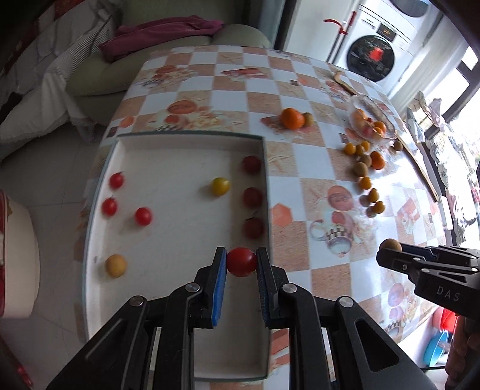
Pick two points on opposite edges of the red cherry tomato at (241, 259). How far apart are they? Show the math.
Physical span ≈ 2.0 cm
Endpoints: (241, 247), (241, 277)
Apparent span = 277 - 247 = 30 px
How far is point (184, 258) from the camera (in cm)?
19.6
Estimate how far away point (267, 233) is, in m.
0.19
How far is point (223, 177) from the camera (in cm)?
23.9
